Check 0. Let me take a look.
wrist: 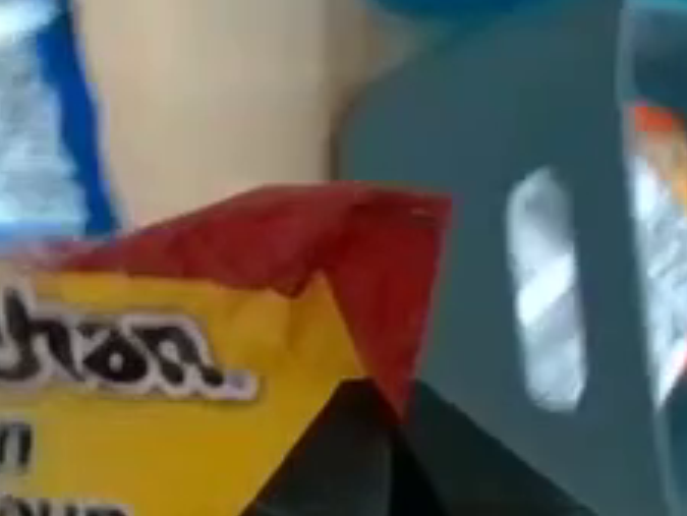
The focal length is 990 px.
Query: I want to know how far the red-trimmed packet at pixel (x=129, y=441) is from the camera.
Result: 0.113 meters
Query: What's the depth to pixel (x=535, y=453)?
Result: 0.269 meters
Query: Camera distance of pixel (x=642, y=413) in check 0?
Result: 0.242 meters
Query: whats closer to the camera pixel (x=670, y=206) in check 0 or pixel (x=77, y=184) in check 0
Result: pixel (x=77, y=184) in check 0
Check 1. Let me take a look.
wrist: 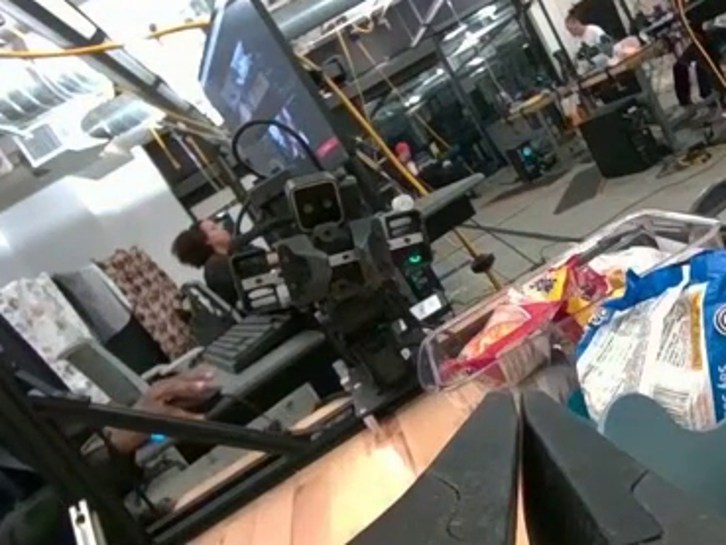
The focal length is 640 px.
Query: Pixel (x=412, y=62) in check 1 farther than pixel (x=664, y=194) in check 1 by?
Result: 1.522 meters
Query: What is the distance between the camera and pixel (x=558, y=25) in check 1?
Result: 4.937 meters
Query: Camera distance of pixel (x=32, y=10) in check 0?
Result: 0.231 meters
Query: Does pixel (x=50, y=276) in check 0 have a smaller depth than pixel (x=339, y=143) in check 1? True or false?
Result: true
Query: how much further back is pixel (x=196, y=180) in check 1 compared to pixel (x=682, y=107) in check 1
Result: 0.686 meters
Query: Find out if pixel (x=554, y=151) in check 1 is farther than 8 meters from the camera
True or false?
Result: false
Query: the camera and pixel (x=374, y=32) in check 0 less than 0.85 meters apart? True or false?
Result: true
